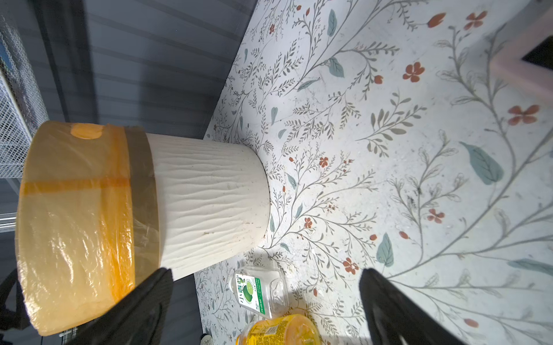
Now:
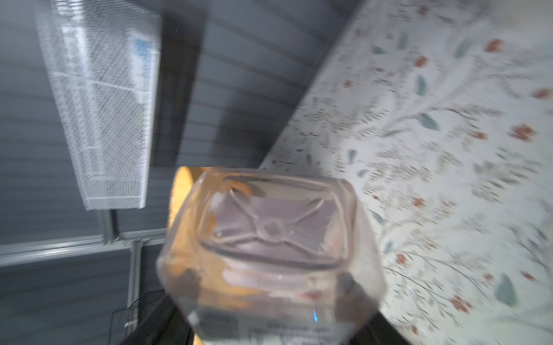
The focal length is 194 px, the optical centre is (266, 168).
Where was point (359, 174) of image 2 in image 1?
[279, 135]
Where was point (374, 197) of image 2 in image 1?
[290, 159]
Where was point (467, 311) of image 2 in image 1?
[354, 272]
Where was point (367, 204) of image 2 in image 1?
[285, 167]
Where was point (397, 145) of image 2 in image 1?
[309, 99]
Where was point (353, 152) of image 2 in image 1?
[275, 110]
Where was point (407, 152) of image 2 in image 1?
[318, 105]
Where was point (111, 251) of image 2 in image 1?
hidden
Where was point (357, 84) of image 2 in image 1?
[280, 28]
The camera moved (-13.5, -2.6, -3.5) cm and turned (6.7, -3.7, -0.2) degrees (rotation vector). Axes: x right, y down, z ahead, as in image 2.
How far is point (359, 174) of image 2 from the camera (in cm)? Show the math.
In image 1: (279, 135)
Lens distortion: small
Corrected for the turn = (279, 135) rotated by (-6.7, 3.7, 0.2) degrees = (291, 158)
Disparity in x = 291 - 359 = -68 px
Pixels from centre = 291 - 266 = 25 px
Depth = (focal length * move right - pixels from centre * move ahead) / disparity = (194 * (-13.5) - 25 * (-3.5)) / (-68) = (-2619 - (-87.5)) / (-68) = -2531.5 / (-68) = 37.2 cm
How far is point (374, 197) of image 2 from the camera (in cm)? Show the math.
In image 1: (290, 159)
Lens distortion: small
Corrected for the turn = (290, 159) rotated by (-6.7, 3.7, 0.2) degrees = (303, 182)
Disparity in x = 303 - 374 = -71 px
Pixels from centre = 303 - 266 = 37 px
Depth = (focal length * move right - pixels from centre * move ahead) / disparity = (194 * (-13.5) - 37 * (-3.5)) / (-71) = (-2619 - (-129.5)) / (-71) = -2489.5 / (-71) = 35.1 cm
